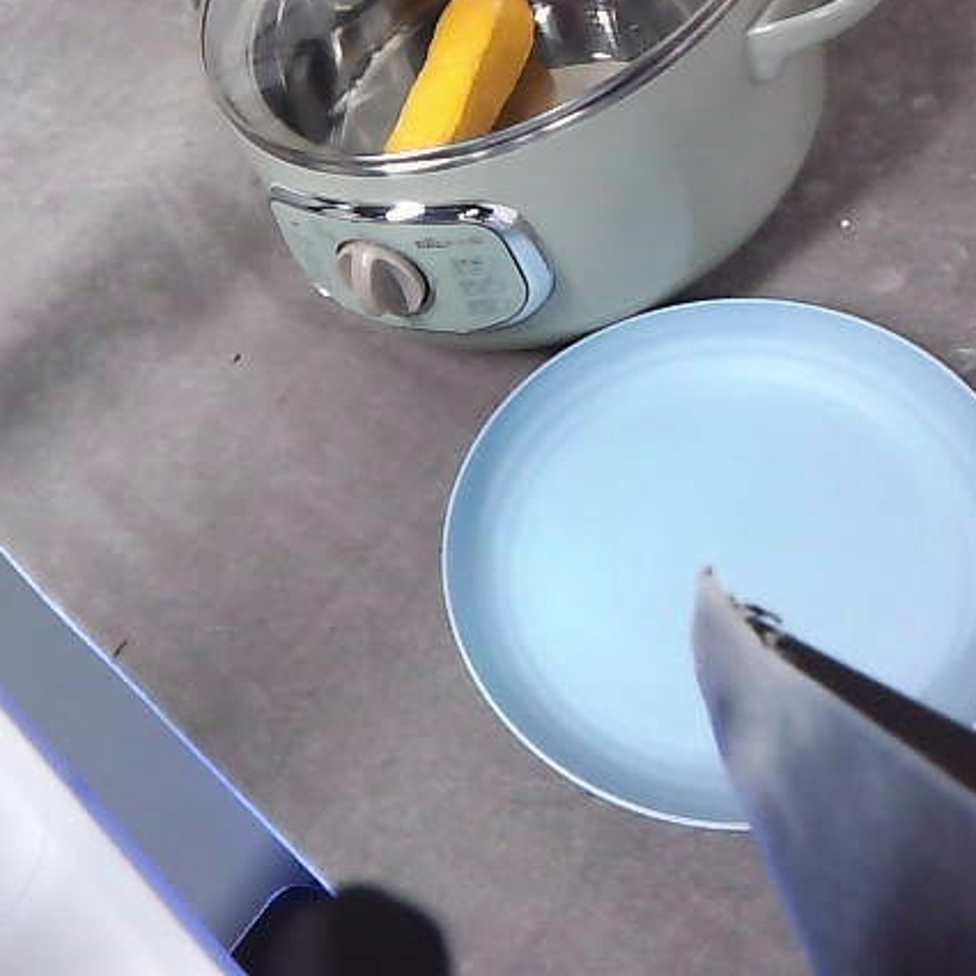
Would the plate at (781, 446) be cut away before the middle if you cropped the photo bit by bit from its left side?
[A] no
[B] yes
[A] no
Would the part of the plate at (781, 446) survive a crop that discards the right half of the image?
[A] yes
[B] no
[B] no
